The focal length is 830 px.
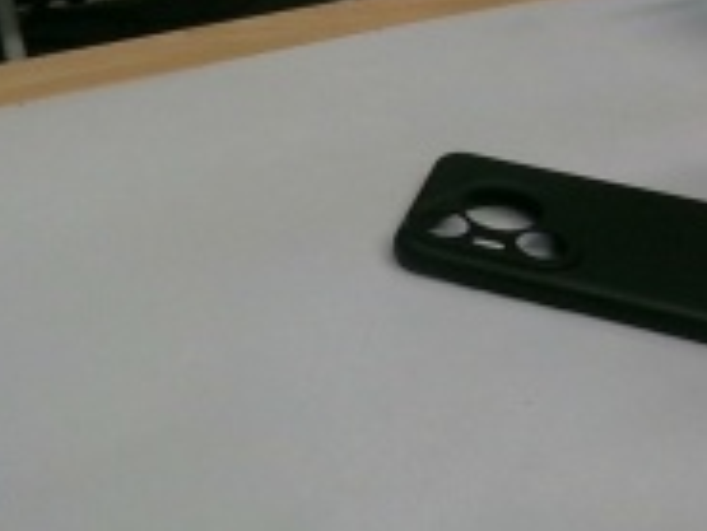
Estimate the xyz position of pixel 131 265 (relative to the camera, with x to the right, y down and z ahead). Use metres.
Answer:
(-0.080, 0.000, 0.296)

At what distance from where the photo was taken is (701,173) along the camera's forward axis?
36.5 cm

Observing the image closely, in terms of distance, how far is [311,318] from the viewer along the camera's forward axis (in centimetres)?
27.7

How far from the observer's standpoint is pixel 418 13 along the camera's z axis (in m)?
0.56

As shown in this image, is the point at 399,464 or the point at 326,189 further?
the point at 326,189

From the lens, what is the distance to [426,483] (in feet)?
0.74

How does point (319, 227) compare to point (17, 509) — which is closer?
point (17, 509)

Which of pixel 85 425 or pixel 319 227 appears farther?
pixel 319 227

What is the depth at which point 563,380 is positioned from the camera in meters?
0.26

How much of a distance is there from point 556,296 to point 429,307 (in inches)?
1.68

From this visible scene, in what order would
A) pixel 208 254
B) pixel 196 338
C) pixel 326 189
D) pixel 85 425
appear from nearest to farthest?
pixel 85 425 < pixel 196 338 < pixel 208 254 < pixel 326 189

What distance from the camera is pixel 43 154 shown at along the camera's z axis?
35.5 centimetres

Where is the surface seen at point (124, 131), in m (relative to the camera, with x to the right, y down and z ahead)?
(-0.104, -0.060, 0.374)

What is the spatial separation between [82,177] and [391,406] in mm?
175

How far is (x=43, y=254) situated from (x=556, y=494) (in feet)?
0.64

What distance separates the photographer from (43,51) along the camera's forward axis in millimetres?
1912

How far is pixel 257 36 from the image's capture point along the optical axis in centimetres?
51.7

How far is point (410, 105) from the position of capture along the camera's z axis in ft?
1.33

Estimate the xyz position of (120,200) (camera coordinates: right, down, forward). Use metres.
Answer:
(-0.094, -0.026, 0.330)

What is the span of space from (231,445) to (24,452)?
0.06 m

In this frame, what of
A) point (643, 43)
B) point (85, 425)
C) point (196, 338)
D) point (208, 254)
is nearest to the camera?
point (85, 425)

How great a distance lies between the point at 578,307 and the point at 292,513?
12.6cm

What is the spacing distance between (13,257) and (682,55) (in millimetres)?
362
